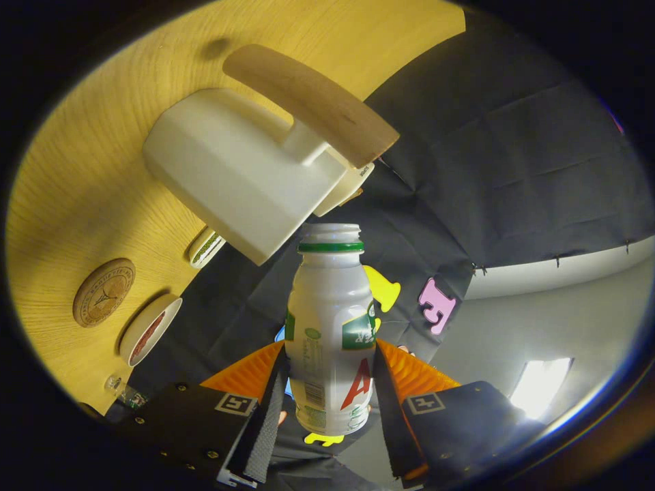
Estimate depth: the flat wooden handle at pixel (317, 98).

Looks like 67 millimeters.

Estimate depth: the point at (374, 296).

Looks like 1027 millimeters.

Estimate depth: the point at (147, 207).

Looks like 152 millimeters.

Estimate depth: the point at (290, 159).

Looks like 102 millimeters.

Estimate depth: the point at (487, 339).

Looks like 1845 millimeters.

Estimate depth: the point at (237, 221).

Looks like 101 millimeters.

